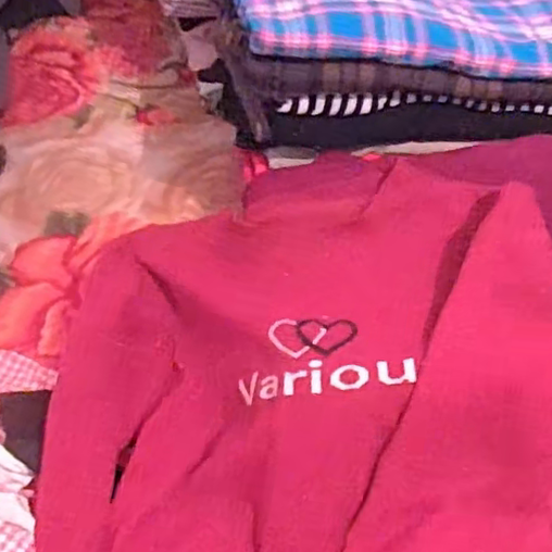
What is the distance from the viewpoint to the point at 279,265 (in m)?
0.556

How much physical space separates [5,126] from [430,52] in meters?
0.569

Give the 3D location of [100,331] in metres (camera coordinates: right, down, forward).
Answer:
(-0.147, 0.049, 0.582)

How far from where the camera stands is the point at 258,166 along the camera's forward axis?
0.656 meters

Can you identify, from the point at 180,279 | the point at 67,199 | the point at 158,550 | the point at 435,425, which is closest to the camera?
the point at 435,425

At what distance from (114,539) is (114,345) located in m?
0.159

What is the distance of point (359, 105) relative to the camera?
0.603 metres

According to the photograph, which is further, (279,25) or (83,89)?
(83,89)

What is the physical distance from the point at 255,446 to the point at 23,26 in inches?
29.12

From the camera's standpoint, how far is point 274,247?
564mm

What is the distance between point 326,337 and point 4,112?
2.009ft

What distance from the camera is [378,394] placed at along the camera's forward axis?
467 mm

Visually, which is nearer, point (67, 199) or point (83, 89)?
point (67, 199)

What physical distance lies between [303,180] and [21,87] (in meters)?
0.504

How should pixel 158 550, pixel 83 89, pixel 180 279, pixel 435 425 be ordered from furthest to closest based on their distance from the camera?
pixel 83 89
pixel 180 279
pixel 158 550
pixel 435 425

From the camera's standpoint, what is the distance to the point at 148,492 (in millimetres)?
541

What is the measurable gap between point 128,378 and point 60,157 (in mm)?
404

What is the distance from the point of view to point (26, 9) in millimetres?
970

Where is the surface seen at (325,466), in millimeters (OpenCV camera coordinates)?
(37, 142, 487)

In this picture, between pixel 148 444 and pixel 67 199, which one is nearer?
pixel 148 444

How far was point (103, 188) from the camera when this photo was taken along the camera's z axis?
833mm

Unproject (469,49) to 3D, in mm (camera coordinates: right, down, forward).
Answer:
(161, -185, 573)

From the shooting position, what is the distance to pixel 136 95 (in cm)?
94.2
